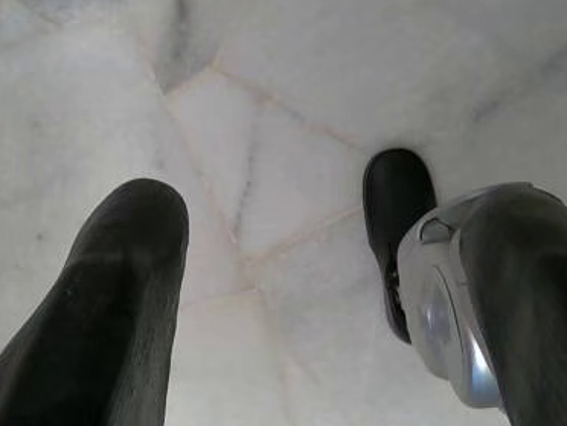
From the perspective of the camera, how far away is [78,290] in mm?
69

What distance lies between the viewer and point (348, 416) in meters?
0.663

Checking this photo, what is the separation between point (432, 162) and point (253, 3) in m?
0.237

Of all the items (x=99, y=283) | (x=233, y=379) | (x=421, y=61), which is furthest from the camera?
(x=233, y=379)

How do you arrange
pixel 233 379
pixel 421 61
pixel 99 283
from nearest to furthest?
pixel 99 283, pixel 421 61, pixel 233 379

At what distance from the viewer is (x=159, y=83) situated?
62.8 cm

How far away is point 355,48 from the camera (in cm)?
60.8

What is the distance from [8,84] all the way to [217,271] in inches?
11.46

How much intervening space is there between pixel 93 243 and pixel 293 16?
0.564 metres

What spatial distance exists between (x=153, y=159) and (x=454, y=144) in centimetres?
30.6

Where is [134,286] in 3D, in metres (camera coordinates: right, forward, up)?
(-0.017, 0.071, -0.008)

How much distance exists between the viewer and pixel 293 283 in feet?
2.120

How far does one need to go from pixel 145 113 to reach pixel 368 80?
228 millimetres

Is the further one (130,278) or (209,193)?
(209,193)

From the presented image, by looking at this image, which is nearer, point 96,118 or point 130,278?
point 130,278

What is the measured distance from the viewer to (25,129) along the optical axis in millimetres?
645

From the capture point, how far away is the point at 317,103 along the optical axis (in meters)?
0.618

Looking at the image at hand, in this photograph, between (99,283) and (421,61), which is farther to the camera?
(421,61)

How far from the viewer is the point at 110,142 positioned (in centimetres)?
64.1

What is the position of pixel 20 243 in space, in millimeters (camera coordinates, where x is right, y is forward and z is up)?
(-282, 664, -32)

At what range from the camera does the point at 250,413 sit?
669 millimetres

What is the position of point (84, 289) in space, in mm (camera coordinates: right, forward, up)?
(-22, 69, -8)

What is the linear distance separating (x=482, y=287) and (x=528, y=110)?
56.1 cm
